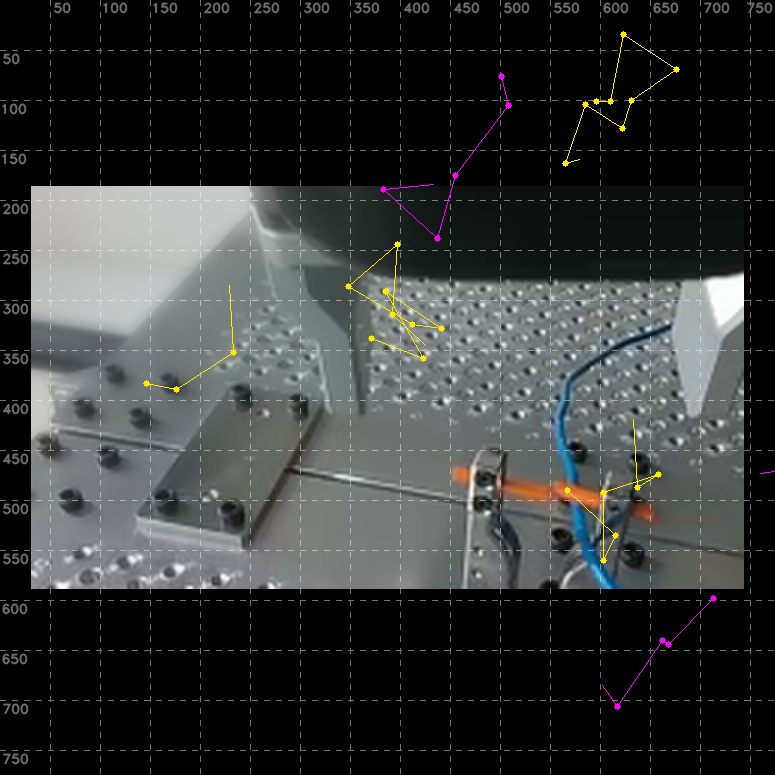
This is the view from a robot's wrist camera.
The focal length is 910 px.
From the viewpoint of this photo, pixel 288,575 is 38.2 cm away.
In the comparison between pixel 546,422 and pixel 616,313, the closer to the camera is pixel 546,422.
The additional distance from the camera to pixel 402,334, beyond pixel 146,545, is 12.8 cm.
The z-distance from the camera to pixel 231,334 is 52.5 cm.
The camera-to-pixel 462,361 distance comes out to 50.5 cm.
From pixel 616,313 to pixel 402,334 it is 13.1 cm.
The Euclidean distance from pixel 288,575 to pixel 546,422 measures 15.6 cm.
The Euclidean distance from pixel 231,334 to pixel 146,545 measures 16.1 cm.
